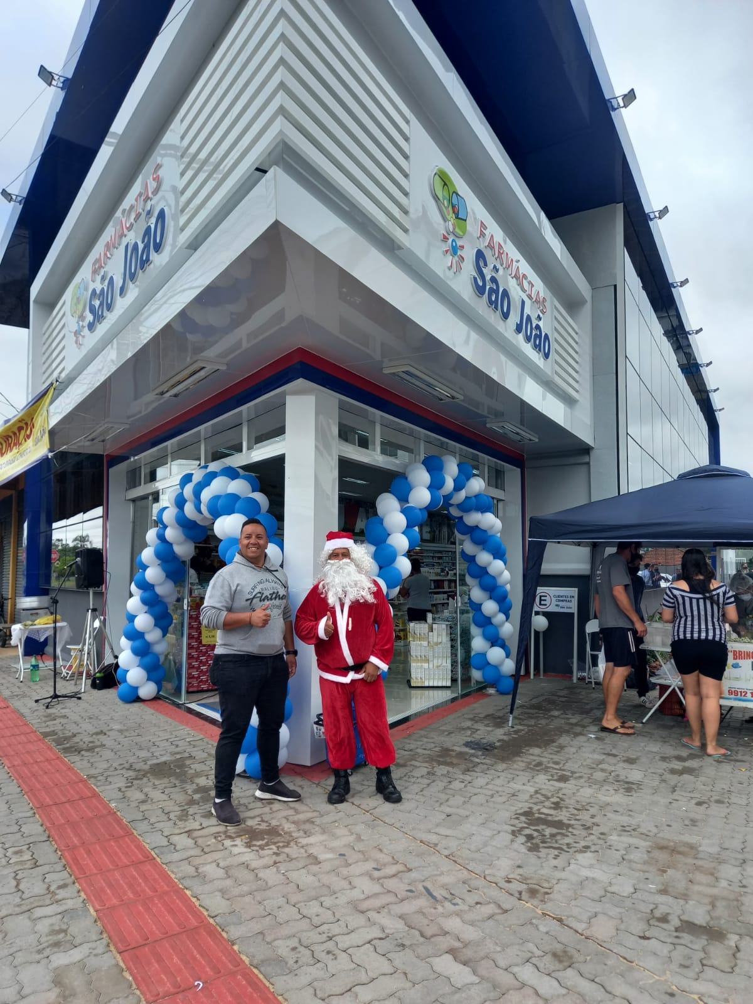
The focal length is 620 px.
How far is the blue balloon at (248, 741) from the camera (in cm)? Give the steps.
Opposite edges: (251, 724), (244, 754)
Physical size ≈ 20.7 cm
Size in pixels = √((251 − 244)² + (754 − 724)²) = 31 px
Depth = focal length × physical size / size in pixels = 620 × 20.7 / 31 = 414.0 cm
